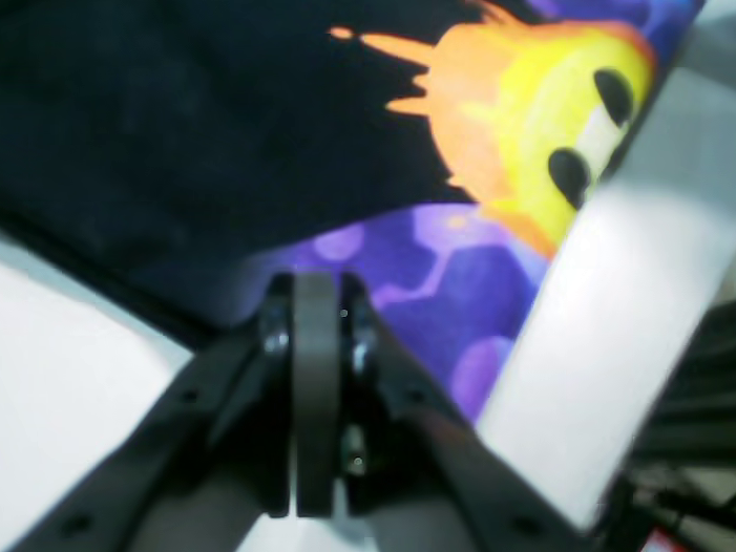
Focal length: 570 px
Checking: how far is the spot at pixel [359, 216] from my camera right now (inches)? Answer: 7.2
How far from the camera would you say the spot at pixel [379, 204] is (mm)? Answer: 185
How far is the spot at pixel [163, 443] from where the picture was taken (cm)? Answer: 7.2
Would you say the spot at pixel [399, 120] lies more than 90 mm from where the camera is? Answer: yep
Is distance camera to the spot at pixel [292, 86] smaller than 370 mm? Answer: yep
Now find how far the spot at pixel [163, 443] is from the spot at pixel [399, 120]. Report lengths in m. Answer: 0.147
